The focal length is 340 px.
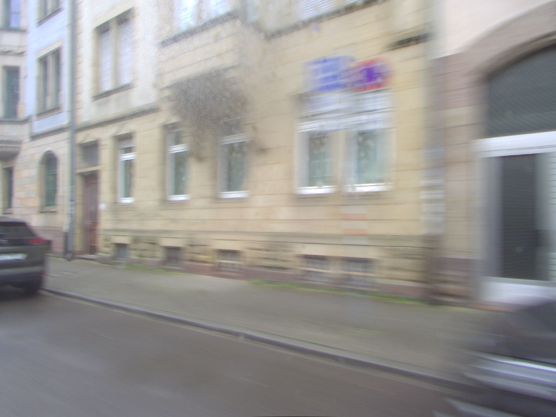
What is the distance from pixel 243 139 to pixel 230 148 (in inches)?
32.7

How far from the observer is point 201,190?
8.84m

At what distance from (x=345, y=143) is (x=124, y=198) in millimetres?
7653

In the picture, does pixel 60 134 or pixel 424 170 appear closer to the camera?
pixel 424 170

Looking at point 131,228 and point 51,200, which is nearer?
point 131,228

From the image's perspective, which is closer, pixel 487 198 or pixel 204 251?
pixel 487 198

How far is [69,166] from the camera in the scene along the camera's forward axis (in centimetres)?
1253

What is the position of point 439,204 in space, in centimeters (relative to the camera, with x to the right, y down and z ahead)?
(271, -6, 561)

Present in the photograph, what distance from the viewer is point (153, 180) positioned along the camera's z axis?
9953mm

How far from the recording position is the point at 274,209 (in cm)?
749

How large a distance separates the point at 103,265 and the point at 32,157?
6.96 m

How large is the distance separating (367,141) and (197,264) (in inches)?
198

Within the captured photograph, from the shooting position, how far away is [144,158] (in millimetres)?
10222

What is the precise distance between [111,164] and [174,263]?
13.7 ft

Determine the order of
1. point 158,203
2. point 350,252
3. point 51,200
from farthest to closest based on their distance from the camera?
point 51,200
point 158,203
point 350,252

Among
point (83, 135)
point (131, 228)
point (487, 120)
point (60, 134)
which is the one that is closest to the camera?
point (487, 120)

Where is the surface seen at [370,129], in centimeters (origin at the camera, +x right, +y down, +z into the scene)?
(123, -101, 448)

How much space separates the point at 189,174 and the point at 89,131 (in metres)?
4.64

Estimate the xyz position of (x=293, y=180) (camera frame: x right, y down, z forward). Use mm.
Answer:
(328, -584, 7310)

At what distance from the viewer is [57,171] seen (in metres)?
13.8

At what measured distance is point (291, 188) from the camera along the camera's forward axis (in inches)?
288

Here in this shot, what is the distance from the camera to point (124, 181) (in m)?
11.3

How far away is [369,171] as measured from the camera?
6.94 meters
